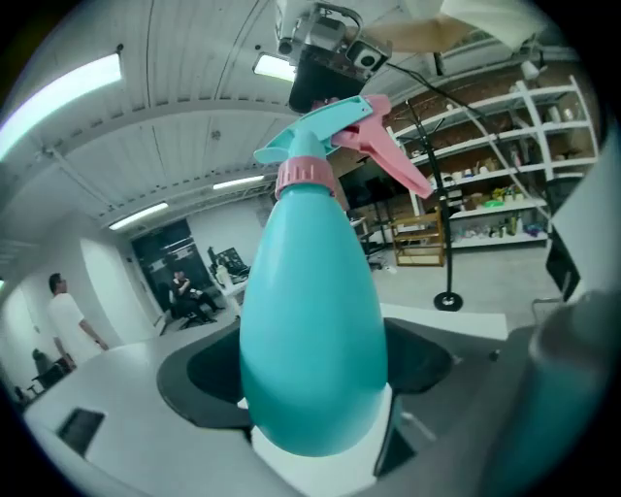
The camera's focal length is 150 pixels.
[request] Which one is farther, camera-wise: the bottle at (310,320) or the spot at (191,330)?
[reply] spot at (191,330)
[request] What distance separates the spot at (225,170) from the camera? (Unit: meters) Digits only.
[reply] 3.06
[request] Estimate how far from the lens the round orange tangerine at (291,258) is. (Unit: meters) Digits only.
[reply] No round orange tangerine in this image.
